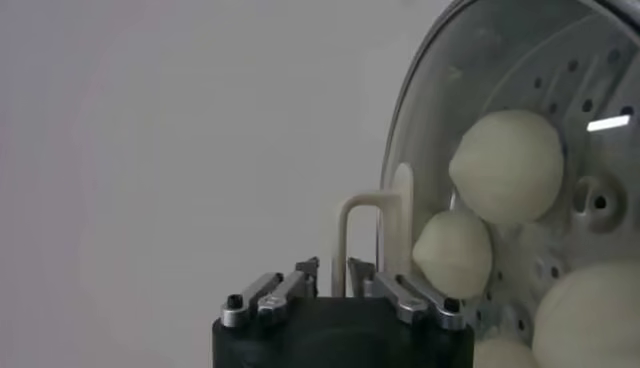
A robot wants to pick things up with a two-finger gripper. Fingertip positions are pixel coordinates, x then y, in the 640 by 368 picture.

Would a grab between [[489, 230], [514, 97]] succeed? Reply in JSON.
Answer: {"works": true}

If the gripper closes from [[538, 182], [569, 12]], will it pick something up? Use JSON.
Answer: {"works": false, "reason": "finger_hits_object"}

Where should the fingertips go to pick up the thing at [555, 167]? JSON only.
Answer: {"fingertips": [[500, 234], [512, 98]]}

